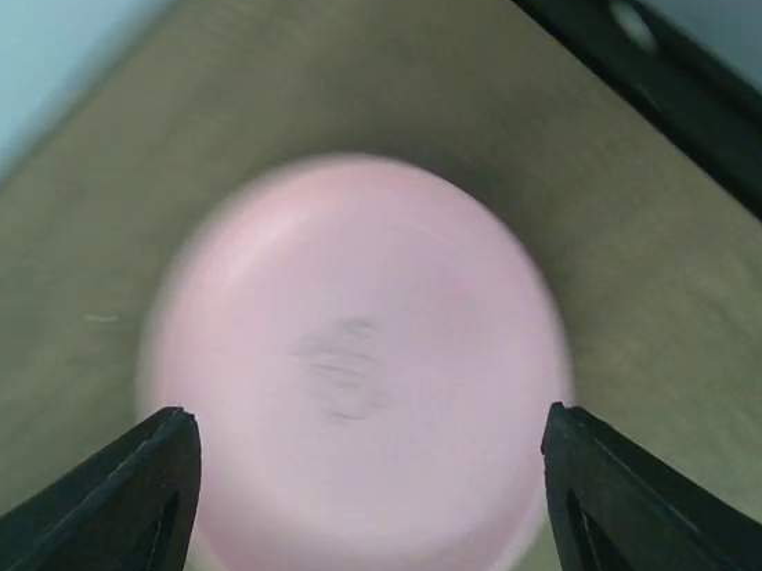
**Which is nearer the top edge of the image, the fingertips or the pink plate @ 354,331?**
The pink plate @ 354,331

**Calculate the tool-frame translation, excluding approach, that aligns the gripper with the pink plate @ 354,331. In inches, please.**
0.3 left and 2.8 down

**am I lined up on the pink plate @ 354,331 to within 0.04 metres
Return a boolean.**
False

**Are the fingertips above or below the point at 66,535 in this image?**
Above

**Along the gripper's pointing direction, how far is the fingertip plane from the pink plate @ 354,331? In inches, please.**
5.5

